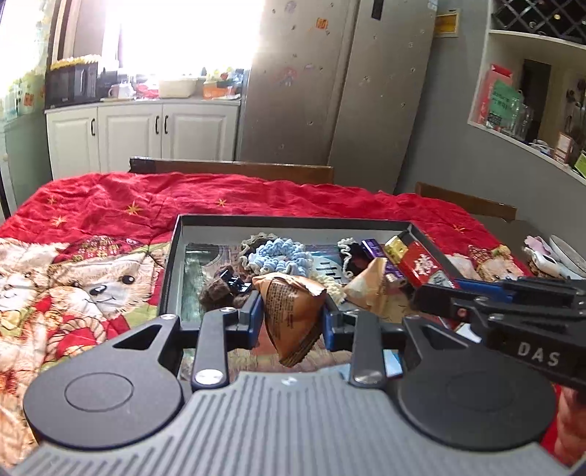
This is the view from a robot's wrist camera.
How far does the spot at pixel (145, 235) lie from the point of view of this shot in m? Just the number.
Answer:
0.313
How much deeper does the spot at pixel (348, 38) sit in the image than the spot at pixel (257, 206) in m? Just the number.
Answer:
0.627
Is the spot at pixel (462, 125) further back in the scene than the spot at pixel (180, 29)? (Y/N)
Answer:
N
How far does the camera sit from the spot at pixel (72, 196) in m? Just the number.
Answer:
0.348
Could you estimate how far the spot at pixel (111, 192) is from the camera in m? Just the number.
Answer:
0.374
Find the distance between the spot at pixel (462, 125) and the spot at pixel (257, 206). Give it in m. Just the number.
Answer:
1.228
